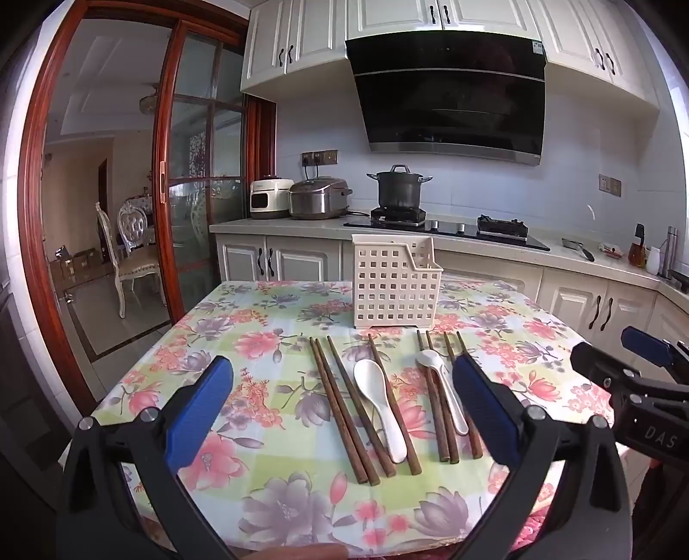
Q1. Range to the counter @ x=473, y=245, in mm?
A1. It's about 774 mm away.

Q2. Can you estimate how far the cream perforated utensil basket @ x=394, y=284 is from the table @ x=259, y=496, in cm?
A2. Somewhere around 35.0 cm.

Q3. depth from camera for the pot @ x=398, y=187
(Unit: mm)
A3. About 1052 mm from the camera.

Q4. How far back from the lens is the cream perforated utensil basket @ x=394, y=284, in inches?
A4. Close to 16.6 in.

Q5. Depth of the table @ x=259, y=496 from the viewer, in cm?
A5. It's about 16.4 cm away.

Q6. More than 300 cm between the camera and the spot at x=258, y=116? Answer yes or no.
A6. no

